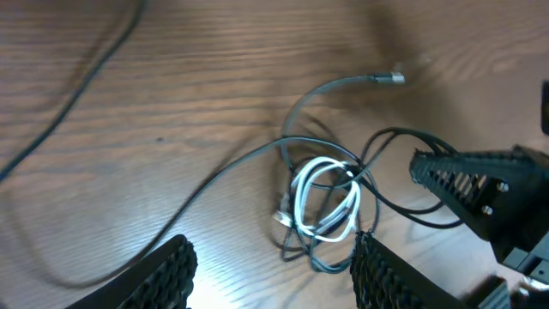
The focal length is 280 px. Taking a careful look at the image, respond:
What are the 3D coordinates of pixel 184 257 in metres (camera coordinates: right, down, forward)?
(-0.030, 0.033, 0.091)

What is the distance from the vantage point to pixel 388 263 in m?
0.074

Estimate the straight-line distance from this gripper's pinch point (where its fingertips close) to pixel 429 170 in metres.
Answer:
0.187

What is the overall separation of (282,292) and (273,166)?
0.148 m

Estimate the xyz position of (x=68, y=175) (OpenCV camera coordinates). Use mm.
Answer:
(-171, 17, 225)

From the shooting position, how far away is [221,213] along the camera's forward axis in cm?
28.7

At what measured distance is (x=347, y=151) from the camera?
359 millimetres

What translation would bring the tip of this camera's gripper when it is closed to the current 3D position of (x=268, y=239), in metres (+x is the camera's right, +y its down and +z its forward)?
(-0.009, 0.061, 0.217)

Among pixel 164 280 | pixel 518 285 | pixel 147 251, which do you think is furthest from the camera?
pixel 518 285

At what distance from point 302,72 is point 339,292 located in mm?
283

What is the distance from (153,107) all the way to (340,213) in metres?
0.247

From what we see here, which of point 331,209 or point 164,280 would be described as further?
point 331,209

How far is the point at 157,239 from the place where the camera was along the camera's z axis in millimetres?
258

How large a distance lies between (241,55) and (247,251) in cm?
20.9

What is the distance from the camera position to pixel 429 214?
1.464 feet

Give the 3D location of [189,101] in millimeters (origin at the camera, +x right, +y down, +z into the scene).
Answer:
(-85, -52, 269)

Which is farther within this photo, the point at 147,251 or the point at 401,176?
the point at 401,176

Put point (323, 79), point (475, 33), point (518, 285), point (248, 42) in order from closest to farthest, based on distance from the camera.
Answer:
point (248, 42) → point (323, 79) → point (475, 33) → point (518, 285)

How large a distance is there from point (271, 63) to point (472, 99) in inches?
15.97

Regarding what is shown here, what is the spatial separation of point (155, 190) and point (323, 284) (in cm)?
23.5

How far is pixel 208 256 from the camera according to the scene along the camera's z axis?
28.1 cm

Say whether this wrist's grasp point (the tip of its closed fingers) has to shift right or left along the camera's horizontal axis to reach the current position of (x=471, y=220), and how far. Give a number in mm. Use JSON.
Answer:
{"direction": "right", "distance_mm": 153}

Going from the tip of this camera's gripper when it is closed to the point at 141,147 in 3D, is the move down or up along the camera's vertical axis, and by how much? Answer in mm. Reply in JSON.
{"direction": "up", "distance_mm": 41}

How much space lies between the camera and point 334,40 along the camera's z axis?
1.149 ft

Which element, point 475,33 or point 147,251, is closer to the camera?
point 147,251

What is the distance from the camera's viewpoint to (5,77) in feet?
0.677

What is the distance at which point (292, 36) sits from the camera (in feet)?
1.055
